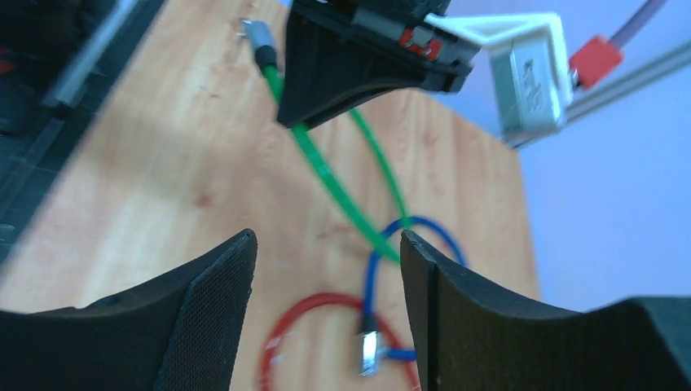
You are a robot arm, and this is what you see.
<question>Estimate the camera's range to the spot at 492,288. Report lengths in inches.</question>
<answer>~3.4 inches</answer>
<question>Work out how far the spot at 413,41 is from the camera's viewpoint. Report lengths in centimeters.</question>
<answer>~16.3 centimeters</answer>
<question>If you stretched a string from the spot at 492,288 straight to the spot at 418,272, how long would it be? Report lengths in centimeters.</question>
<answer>~3.0 centimeters</answer>
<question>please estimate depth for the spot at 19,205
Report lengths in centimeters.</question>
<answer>~27.9 centimeters</answer>
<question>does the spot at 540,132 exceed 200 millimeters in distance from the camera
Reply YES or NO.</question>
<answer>NO</answer>
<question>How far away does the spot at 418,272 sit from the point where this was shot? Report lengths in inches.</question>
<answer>~4.5 inches</answer>
